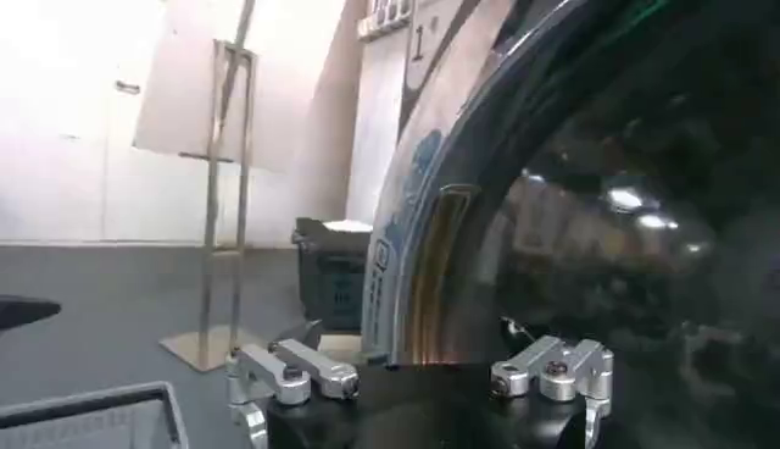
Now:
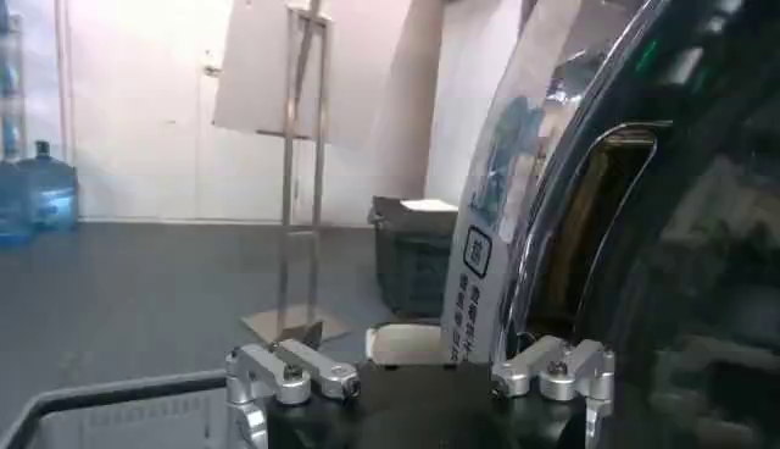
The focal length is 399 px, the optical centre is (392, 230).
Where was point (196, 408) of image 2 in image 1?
[123, 421]
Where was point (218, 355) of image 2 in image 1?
[136, 379]
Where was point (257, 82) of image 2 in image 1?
[182, 107]
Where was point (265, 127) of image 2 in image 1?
[188, 150]
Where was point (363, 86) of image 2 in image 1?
[287, 114]
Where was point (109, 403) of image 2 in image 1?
[25, 424]
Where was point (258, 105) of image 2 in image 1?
[182, 129]
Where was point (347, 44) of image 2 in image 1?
[272, 75]
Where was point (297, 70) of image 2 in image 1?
[223, 97]
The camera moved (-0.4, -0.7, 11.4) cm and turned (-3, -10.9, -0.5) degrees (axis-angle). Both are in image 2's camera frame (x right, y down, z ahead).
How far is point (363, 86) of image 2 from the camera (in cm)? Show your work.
Same point in image 1: (287, 114)
Lens distortion: small
Without the rotation = (287, 114) rotated by (3, 10.9, 0.5) degrees = (365, 94)
Parallax in y = 94 - 86 = 8 px, too small to triangulate
Depth by eye ≈ 141.0 cm
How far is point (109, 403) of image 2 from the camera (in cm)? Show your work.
Same point in image 1: (25, 424)
Lens distortion: small
Without the rotation = (25, 424) rotated by (3, 10.9, 0.5) degrees = (150, 373)
Parallax in x = 150 - 109 = 41 px
Pixels from centre = 150 - 392 = -242 px
Depth = (focal length * move right - pixels from centre * move ahead) / parallax = (399 * (-0.4) - (-242) * 11.4) / 41 = (-159.6 - (-2758.8)) / 41 = 2599.2 / 41 = 63.4 cm
